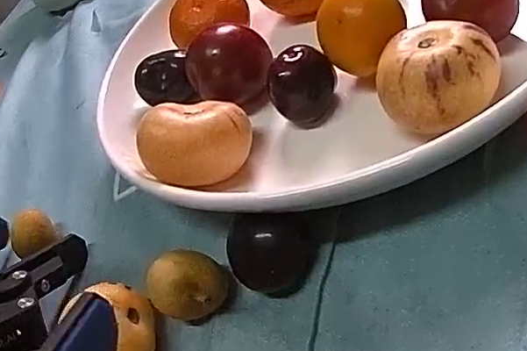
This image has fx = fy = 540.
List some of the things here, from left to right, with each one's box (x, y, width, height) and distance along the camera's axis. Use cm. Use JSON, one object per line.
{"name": "dark purple plum", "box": [134, 49, 67, 57], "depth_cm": 25.4}
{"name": "green fruit", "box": [146, 249, 84, 73], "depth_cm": 17.7}
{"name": "dark purple plum", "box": [226, 213, 91, 84], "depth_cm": 17.7}
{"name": "dark purple plum", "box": [268, 45, 69, 82], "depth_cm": 21.6}

